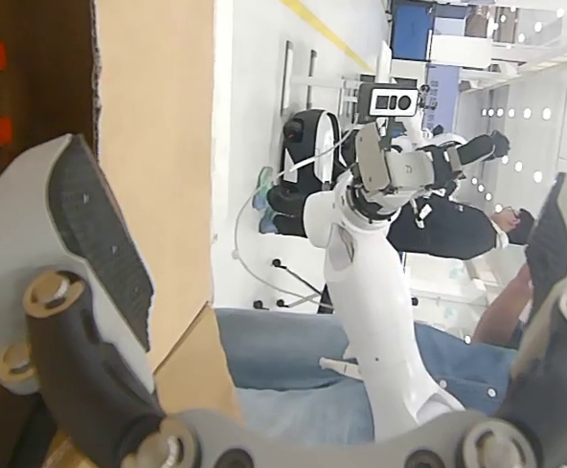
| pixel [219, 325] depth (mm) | 1051 |
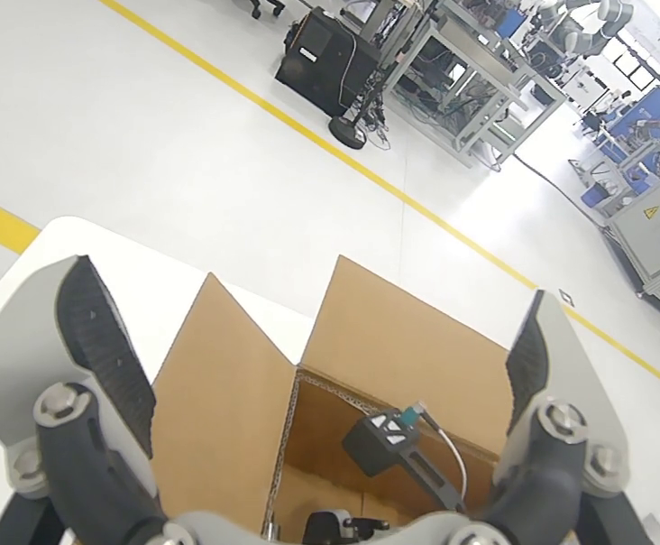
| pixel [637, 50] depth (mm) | 5696 |
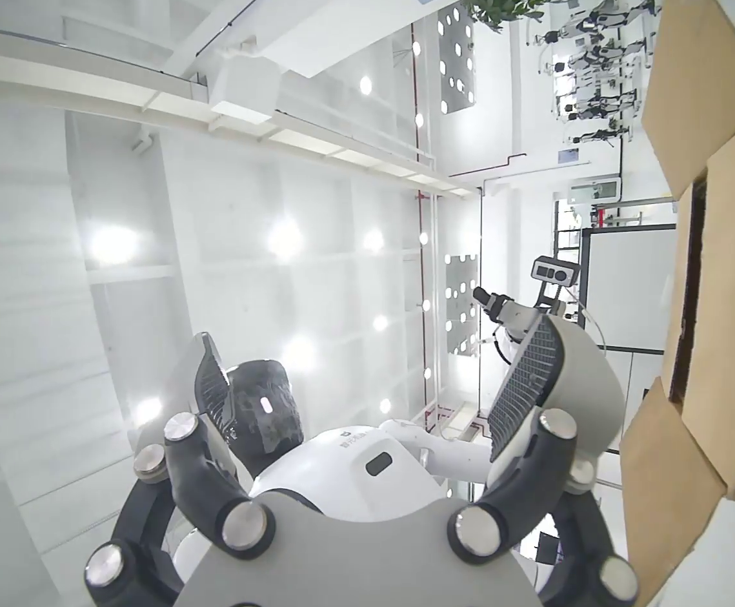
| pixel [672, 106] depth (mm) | 292 |
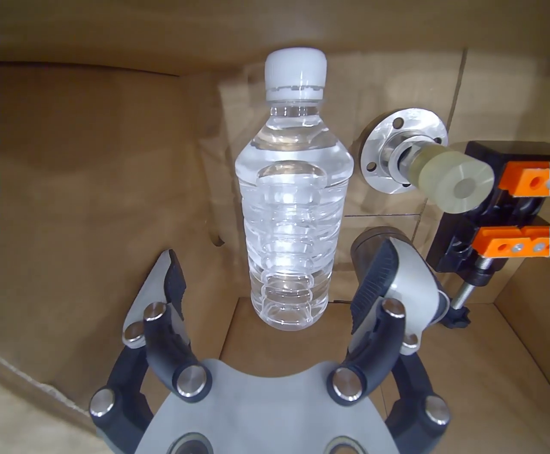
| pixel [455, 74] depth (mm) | 125 |
